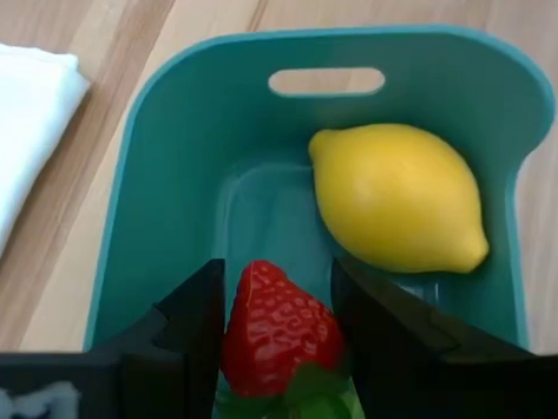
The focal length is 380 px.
**Is the yellow lemon near (x=399, y=198) wider than 64 mm in width?**
No.

**relative to the tupperware near (x=158, y=149), is the red strawberry near (x=281, y=331) left or right in the picture?**
right

**Move the yellow lemon near (x=399, y=198), not the camera: which way, horizontally, gets it centred in the image?**
left

**In image coordinates, must the tupperware near (x=158, y=149) move up or down to reach the red strawberry near (x=281, y=331)?**
down

**To reach the red strawberry near (x=281, y=331) in this image, which way should the yellow lemon near (x=399, y=198) go vertically?**
down

